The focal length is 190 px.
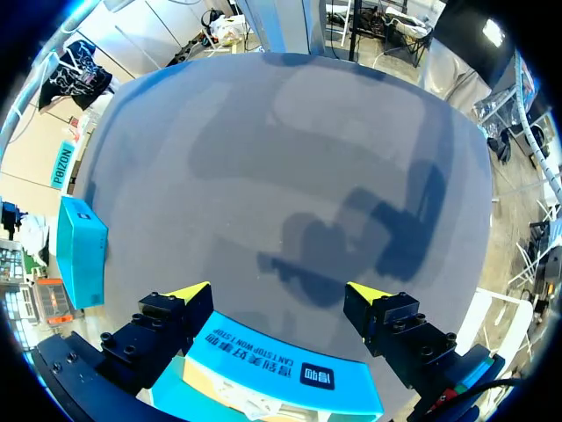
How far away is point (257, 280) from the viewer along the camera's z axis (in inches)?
11.99

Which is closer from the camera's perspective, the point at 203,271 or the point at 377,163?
the point at 377,163

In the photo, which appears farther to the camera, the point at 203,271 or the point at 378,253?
the point at 203,271

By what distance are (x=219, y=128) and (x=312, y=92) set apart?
0.702 ft

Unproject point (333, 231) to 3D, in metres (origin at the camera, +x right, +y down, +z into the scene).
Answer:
(0.087, 0.026, 0.292)

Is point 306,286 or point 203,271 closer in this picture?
point 306,286

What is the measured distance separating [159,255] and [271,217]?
0.275m

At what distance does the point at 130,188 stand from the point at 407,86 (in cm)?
78.3

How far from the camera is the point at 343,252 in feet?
0.935

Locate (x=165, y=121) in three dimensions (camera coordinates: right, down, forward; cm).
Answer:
(-32.0, -26.3, 40.1)

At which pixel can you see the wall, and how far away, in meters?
[272,370], 0.196 meters

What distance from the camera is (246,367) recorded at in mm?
189

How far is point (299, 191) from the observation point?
310mm

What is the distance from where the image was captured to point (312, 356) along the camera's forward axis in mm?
252

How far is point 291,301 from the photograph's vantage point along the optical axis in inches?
11.40

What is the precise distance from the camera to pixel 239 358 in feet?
0.669

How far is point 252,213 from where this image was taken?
0.320m

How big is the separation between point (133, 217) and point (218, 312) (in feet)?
1.082
